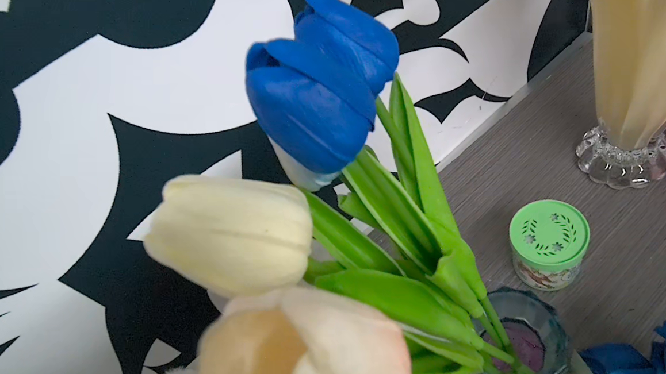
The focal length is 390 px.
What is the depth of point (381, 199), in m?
0.162
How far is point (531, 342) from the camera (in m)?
0.219
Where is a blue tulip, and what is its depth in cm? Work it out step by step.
Position in the image: (336, 26)
Edges: (306, 8), (394, 70)
Size in pixels = sqrt((394 - 306)**2 + (70 - 8)**2) = 108 px
Real size ~ 3.8 cm
Depth = focal length * real size / size in pixels = 390 * 3.8 / 108 = 13.7 cm
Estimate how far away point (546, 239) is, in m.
0.345
